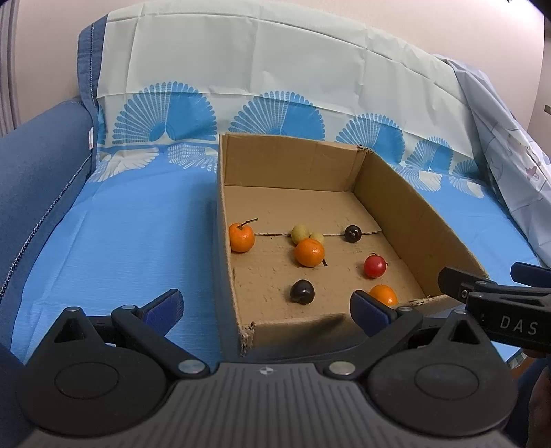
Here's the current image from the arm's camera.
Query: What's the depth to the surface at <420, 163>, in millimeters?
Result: 787mm, roughly.
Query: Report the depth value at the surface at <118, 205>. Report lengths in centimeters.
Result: The depth is 41.5cm.
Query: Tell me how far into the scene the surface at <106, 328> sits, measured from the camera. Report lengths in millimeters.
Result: It's 81mm away.
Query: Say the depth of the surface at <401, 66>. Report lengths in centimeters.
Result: I'd say 60.9cm.
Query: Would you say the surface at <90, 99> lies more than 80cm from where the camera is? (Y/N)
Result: N
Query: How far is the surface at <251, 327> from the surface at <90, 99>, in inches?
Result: Around 26.5in, point to point.
